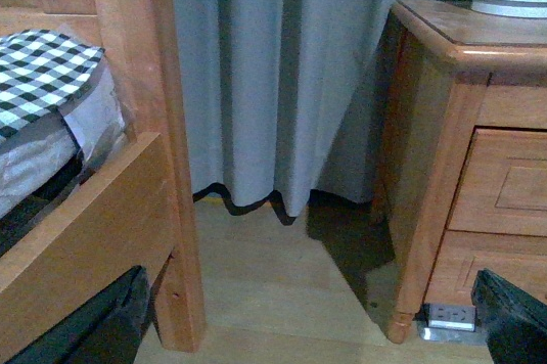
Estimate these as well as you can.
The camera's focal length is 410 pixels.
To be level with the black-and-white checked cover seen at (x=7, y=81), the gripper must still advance 24 centimetres.
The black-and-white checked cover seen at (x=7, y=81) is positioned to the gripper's left.
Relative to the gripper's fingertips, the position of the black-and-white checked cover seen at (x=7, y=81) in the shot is higher.
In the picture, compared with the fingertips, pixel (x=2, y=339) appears lower.
